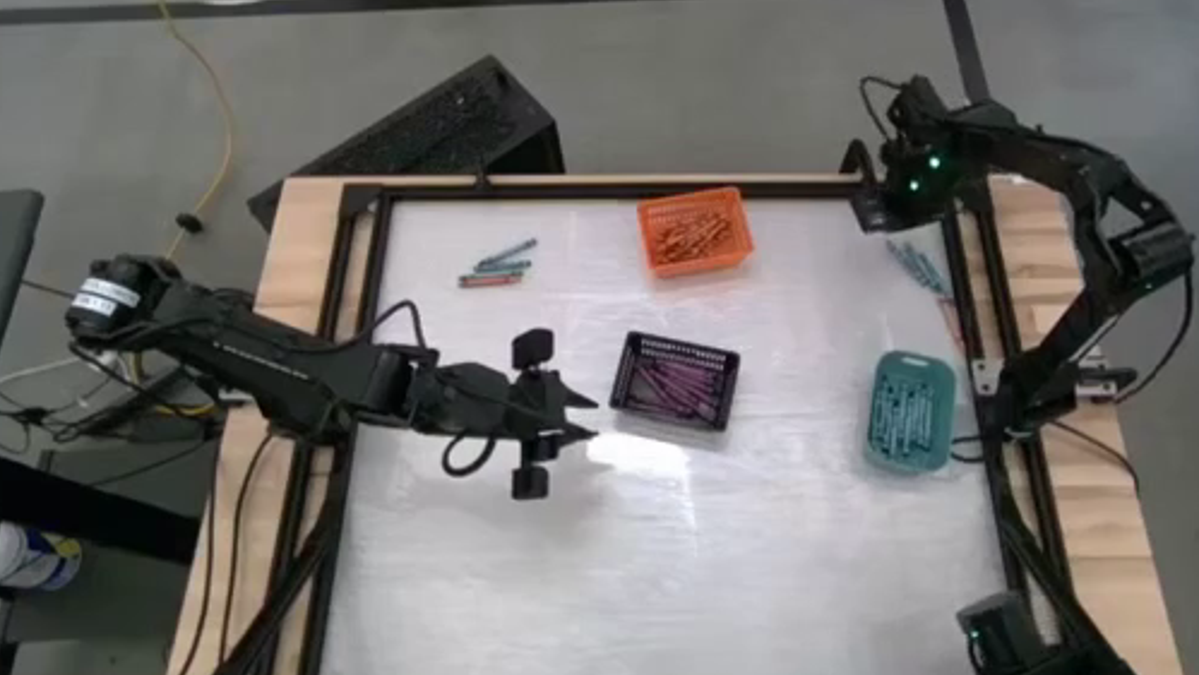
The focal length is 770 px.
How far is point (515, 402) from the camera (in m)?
0.788
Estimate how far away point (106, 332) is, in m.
0.684
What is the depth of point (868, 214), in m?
1.005
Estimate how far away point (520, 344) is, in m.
0.863
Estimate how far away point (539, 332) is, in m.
0.843
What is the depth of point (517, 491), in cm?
81.1
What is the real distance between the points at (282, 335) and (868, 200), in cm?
71.7
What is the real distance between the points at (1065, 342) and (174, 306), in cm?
88.0
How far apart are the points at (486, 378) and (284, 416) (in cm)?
31.5
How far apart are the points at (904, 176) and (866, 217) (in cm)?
7.5
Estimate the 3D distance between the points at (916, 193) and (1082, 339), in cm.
28.3
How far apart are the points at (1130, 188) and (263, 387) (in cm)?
91.7
